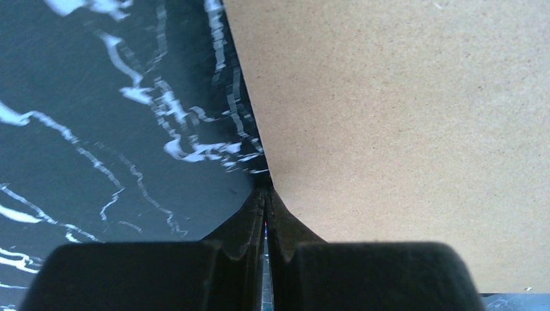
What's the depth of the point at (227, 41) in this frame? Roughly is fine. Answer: It's about 9 cm away.
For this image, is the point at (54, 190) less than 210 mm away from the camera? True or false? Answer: True.
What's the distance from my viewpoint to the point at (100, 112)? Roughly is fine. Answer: The point at (100, 112) sits about 10 cm away.
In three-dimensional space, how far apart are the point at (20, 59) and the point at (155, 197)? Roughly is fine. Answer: The distance is about 8 cm.
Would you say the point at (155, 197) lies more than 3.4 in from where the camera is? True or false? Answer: True.
